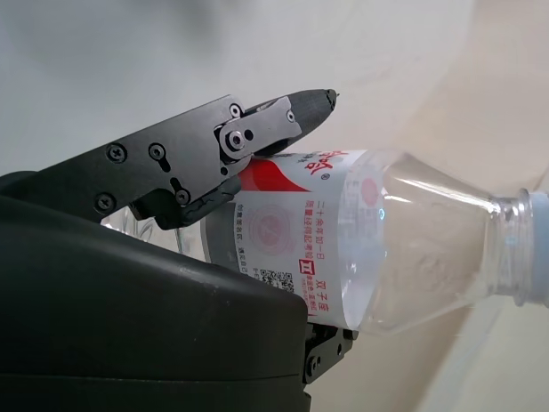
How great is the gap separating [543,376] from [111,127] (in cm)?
59.7

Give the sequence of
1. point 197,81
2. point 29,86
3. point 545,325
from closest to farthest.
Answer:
point 29,86 → point 197,81 → point 545,325

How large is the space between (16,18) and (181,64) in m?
0.11

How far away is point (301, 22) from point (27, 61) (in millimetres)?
250

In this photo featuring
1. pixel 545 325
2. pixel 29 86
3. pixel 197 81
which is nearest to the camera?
pixel 29 86

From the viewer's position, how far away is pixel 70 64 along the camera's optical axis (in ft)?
0.70

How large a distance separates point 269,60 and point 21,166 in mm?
225

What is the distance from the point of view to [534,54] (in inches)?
22.63

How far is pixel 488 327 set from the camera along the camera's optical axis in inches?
18.41

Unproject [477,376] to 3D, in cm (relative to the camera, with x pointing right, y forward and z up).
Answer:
(27.6, 46.2, -23.3)

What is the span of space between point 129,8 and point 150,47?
2.6 cm

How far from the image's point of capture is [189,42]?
269 mm

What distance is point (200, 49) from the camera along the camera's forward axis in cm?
27.9

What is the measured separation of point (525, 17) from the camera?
0.57 metres

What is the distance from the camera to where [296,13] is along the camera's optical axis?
0.34 m

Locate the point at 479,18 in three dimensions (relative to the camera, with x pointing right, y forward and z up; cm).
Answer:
(34.2, 57.3, 31.4)

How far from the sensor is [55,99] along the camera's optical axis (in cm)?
21.3

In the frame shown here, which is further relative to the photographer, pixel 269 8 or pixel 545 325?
pixel 545 325

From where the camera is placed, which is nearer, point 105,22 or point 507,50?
point 105,22

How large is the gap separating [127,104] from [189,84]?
5.5cm

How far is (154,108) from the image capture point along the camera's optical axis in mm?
267

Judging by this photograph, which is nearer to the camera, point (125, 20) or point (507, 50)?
point (125, 20)

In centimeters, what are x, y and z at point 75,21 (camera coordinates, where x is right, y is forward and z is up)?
(-11.6, 20.6, 10.7)
